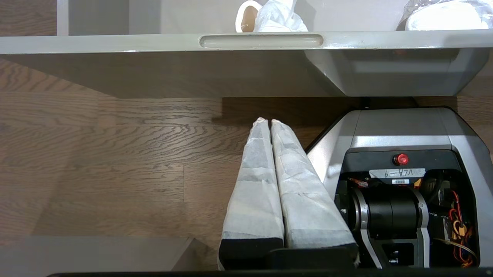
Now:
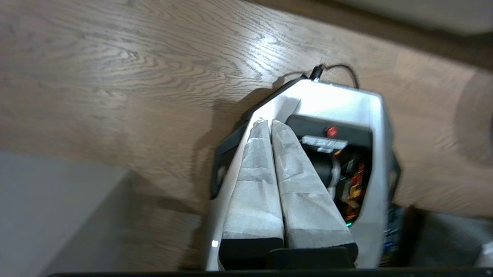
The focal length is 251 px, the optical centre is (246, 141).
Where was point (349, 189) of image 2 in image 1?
[452, 226]
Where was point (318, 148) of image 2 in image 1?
[392, 180]
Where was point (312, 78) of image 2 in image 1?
[361, 108]
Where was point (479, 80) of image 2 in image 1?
out of view
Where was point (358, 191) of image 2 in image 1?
[463, 227]
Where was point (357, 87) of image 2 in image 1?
[416, 106]
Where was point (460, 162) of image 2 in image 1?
out of view
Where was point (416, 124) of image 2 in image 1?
out of view
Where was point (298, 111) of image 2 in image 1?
[355, 144]
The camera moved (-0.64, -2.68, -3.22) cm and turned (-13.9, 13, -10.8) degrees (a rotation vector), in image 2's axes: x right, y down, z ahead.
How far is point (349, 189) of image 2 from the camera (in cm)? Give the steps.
Match in image 1: (452, 226)
Lens distortion: small
Without the rotation = (452, 226) rotated by (13.9, -13, 10.8) degrees = (352, 181)
Disparity in y = 181 - 189 = -8 px, too small to triangulate
Depth by eye: about 76.8 cm
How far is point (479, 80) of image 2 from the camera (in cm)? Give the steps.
Match in image 1: out of view, so can't triangulate
Depth by eye: about 100.1 cm
